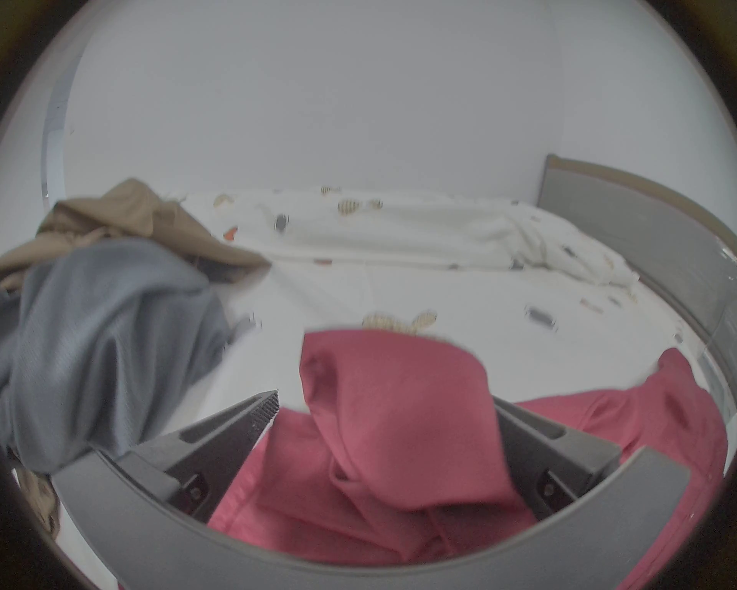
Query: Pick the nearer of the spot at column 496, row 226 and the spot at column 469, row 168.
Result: the spot at column 496, row 226
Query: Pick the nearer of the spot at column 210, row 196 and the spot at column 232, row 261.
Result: the spot at column 232, row 261
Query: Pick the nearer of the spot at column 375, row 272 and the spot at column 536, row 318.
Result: the spot at column 536, row 318
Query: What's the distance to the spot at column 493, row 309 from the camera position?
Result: 20.8 centimeters
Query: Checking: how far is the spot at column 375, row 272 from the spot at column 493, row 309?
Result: 15.8 centimeters
